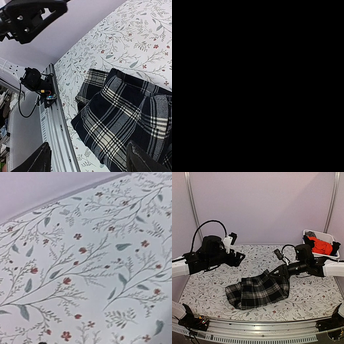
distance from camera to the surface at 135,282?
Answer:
Approximately 39.4cm
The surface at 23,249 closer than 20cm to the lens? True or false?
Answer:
False
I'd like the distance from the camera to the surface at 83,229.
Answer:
Approximately 48.8cm
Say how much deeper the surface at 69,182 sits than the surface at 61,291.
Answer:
Approximately 15.9cm
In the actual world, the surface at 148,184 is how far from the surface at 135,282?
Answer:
Approximately 30.1cm
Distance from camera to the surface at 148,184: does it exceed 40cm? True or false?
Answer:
True
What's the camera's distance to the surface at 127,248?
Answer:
Approximately 44.1cm
